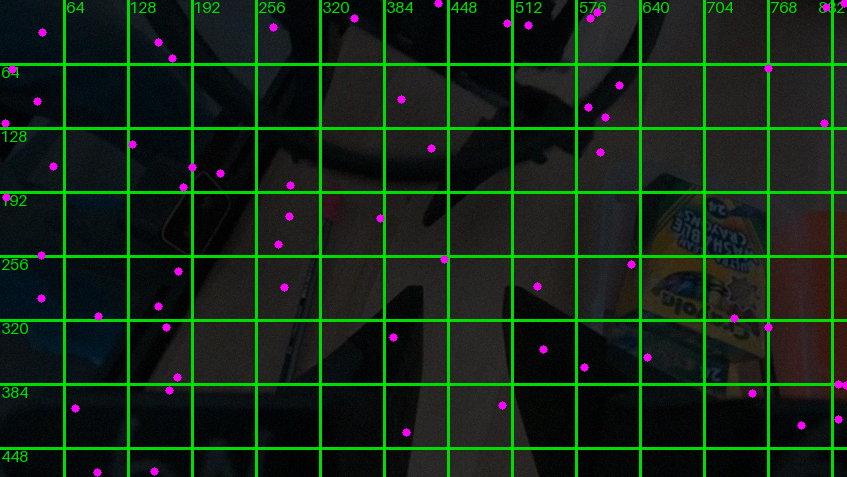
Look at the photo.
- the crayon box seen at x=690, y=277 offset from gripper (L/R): 143 mm right
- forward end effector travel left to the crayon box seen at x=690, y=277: 126 mm
